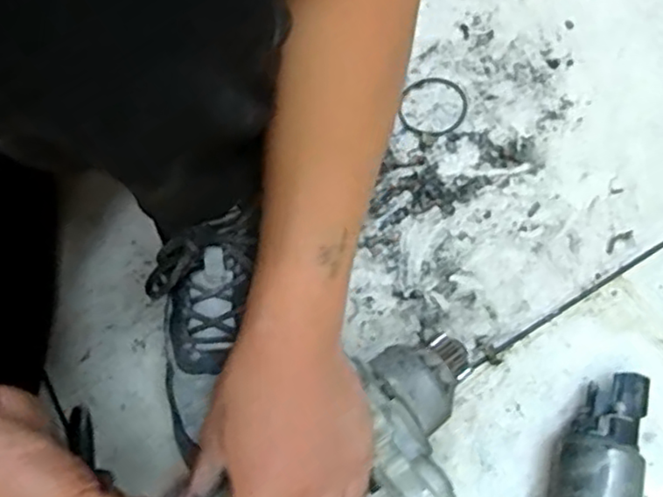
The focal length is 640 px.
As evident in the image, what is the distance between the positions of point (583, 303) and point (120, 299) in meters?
0.35

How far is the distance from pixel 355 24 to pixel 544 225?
25.4cm

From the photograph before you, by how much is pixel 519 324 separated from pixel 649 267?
0.11 meters

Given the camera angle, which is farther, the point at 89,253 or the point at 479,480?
the point at 89,253

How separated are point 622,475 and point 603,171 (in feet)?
0.79

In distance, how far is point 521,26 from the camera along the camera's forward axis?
1.846ft

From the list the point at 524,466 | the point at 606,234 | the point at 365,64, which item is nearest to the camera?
the point at 365,64

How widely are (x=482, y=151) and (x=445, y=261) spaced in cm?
10.1

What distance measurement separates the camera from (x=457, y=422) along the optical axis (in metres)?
0.43

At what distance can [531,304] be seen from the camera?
0.46 meters

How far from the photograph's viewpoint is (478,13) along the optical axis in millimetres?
572

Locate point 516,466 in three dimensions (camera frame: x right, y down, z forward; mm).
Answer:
(123, 146, 417)

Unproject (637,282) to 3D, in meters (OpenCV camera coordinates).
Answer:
(0.225, 0.025, 0.457)

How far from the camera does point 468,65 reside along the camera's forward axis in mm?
553

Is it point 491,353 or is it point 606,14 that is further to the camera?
point 606,14

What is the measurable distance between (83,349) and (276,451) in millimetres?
236

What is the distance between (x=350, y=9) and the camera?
0.30 meters

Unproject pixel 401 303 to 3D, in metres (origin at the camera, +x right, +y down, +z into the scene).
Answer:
(0.052, 0.041, 0.475)

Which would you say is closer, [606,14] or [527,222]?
[527,222]

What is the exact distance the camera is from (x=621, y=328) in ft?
1.45

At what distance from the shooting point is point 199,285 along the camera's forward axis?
0.42 metres

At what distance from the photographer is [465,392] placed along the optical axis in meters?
0.44

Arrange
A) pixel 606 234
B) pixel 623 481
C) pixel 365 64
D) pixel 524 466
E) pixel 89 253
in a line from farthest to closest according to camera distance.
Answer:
pixel 89 253 → pixel 606 234 → pixel 524 466 → pixel 623 481 → pixel 365 64
